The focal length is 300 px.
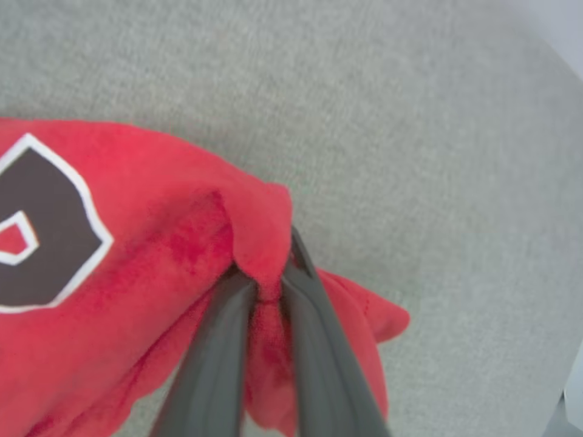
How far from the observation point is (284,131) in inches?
5.24

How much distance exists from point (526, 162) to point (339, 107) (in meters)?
0.151

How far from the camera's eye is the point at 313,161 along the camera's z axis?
0.460 feet

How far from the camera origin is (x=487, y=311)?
0.203m

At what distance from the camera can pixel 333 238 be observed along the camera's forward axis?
148mm

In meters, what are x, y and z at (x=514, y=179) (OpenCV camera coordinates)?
(0.146, -0.026, 0.203)

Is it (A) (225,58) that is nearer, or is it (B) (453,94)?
(A) (225,58)

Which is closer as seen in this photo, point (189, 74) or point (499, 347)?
point (189, 74)

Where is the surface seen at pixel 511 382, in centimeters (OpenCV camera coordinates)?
(16.2, 12.1, 22.5)

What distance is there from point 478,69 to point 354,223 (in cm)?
12.8

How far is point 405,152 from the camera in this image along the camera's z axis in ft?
0.534

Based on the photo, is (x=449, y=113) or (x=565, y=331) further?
(x=565, y=331)

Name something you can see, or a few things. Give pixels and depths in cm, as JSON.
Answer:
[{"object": "garment", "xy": [59, 243], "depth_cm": 9.2}]

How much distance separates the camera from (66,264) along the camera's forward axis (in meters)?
0.093

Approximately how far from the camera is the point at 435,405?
0.638 ft

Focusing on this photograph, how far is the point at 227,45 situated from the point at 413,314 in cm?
17.0

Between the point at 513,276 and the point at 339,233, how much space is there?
146 mm

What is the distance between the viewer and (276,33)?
12.9 centimetres
